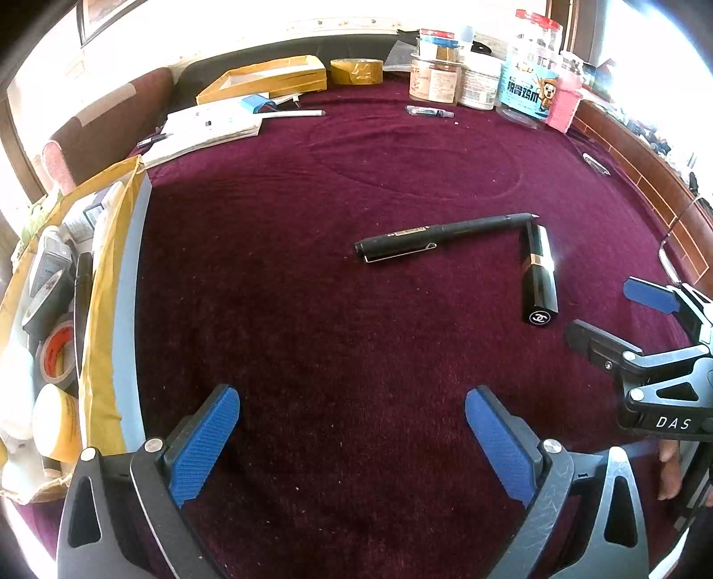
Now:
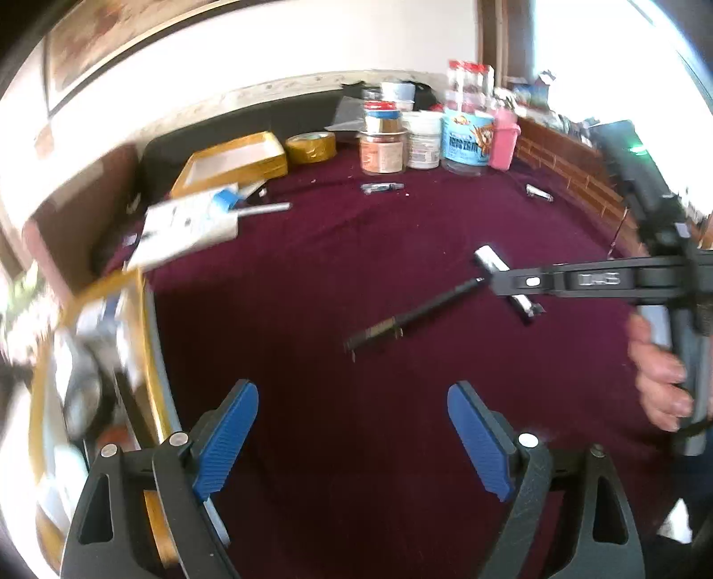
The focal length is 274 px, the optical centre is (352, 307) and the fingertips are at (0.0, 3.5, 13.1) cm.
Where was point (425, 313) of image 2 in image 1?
[464, 232]
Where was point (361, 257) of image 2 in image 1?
[396, 164]
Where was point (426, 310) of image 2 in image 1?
[467, 230]
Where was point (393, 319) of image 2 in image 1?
[426, 229]
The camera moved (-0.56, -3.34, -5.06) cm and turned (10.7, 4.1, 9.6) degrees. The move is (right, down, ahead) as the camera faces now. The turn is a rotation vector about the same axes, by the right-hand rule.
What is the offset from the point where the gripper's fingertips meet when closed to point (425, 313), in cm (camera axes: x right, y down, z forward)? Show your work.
In image 1: (464, 232)
Lens distortion: too large to triangulate
Depth by eye ≈ 22.3 cm
Right of the camera = (x − centre x) × depth ÷ focal length = (425 − 352) × 22.3 ÷ 274 = 5.9 cm
Down from the camera = (y − centre y) × depth ÷ focal length = (313 − 307) × 22.3 ÷ 274 = 0.5 cm
Offset = (right, down, depth) − fingertips = (5.9, 0.5, 22.3) − (0.0, 3.5, 13.1) = (5.9, -3.0, 9.2) cm
Between the fingers? no
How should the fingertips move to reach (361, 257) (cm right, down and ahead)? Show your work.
In image 1: (396, 164)
Lens distortion: too large to triangulate
Depth by eye ≈ 28.7 cm
Right of the camera = (x − centre x) × depth ÷ focal length = (361 − 352) × 28.7 ÷ 274 = 0.9 cm
Down from the camera = (y − centre y) × depth ÷ focal length = (257 − 307) × 28.7 ÷ 274 = -5.2 cm
Offset = (right, down, depth) − fingertips = (0.9, -5.2, 28.7) − (0.0, 3.5, 13.1) = (0.9, -8.7, 15.6) cm
Between the fingers? no
